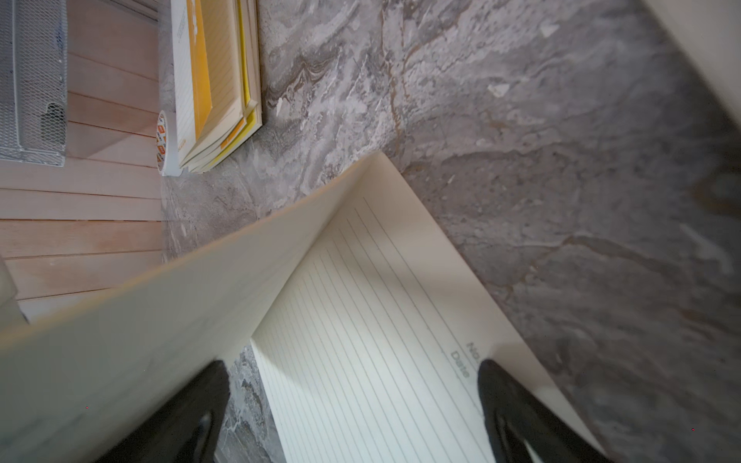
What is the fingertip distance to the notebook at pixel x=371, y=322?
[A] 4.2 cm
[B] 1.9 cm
A
